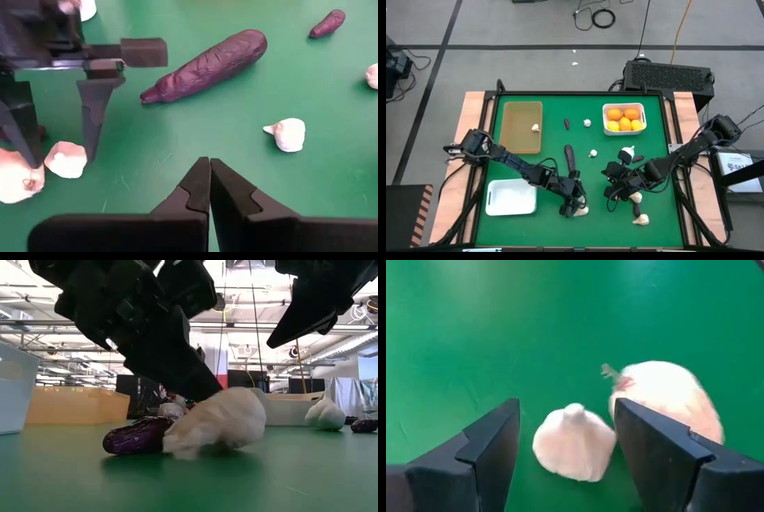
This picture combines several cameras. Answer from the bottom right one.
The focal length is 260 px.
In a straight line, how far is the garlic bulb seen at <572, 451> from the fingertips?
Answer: 0.017 metres
